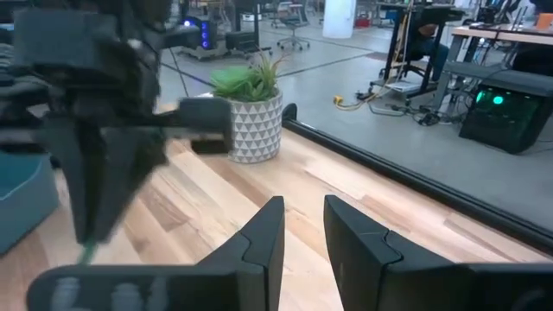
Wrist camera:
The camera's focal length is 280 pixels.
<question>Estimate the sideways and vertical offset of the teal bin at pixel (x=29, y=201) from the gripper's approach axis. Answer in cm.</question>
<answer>Left by 34.5 cm, down by 13.2 cm</answer>
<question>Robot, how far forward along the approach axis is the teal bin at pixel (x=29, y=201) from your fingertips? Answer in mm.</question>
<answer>232 mm</answer>
